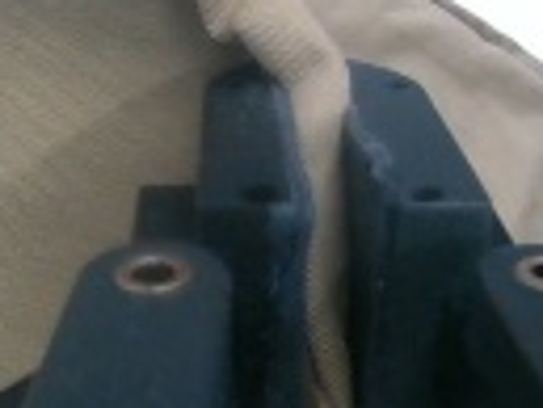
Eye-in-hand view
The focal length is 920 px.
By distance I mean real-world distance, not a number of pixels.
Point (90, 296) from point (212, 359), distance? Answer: approx. 1.4 cm
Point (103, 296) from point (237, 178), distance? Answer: approx. 2.1 cm
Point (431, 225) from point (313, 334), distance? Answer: approx. 1.9 cm
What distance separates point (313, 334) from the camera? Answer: approx. 9.8 cm
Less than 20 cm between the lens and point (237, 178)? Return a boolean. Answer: true
